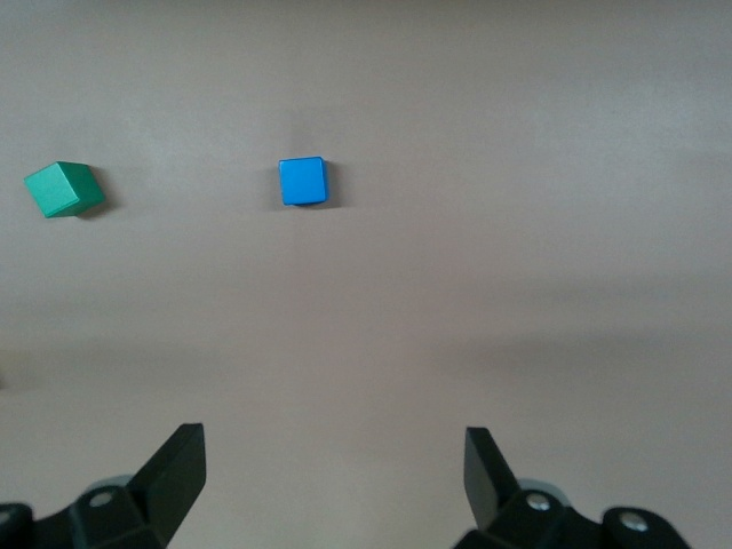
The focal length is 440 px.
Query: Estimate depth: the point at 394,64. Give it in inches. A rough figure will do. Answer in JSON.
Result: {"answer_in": 20}
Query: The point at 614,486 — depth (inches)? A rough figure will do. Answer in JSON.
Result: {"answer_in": 24}
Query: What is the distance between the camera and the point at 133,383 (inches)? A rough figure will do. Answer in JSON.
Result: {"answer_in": 24}
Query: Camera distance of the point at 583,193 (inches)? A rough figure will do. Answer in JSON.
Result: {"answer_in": 21}
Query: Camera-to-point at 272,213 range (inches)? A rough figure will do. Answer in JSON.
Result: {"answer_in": 22}
